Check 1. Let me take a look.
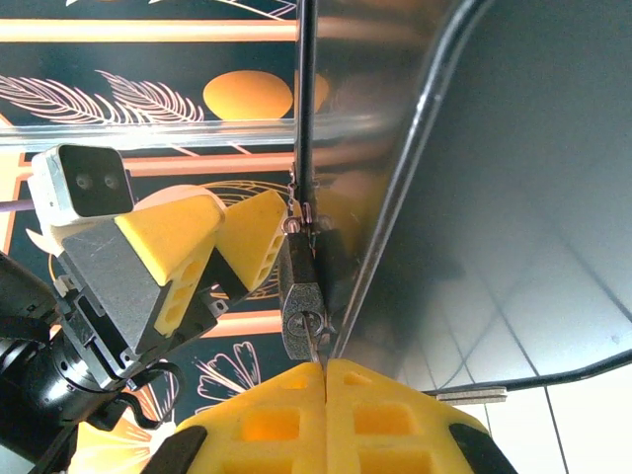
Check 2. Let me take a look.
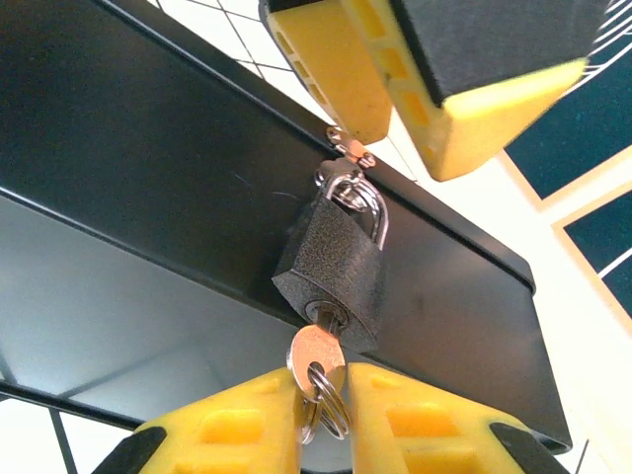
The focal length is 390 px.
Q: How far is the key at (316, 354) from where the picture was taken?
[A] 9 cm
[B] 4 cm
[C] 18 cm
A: [A]
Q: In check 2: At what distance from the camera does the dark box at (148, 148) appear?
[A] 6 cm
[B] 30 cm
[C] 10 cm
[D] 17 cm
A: [C]
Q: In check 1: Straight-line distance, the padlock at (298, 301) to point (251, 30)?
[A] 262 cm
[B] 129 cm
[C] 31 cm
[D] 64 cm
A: [D]
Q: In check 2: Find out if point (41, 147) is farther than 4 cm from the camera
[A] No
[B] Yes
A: [B]
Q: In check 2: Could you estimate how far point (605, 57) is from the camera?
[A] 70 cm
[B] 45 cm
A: [B]
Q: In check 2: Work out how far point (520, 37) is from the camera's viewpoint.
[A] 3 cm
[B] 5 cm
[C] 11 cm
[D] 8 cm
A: [D]
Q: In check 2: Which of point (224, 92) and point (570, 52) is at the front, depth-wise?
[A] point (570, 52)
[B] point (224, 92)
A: [A]
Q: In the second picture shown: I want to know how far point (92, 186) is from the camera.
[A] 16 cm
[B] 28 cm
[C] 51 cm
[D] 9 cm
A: [D]
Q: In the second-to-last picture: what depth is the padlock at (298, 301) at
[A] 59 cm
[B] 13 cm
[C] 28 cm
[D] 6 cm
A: [B]
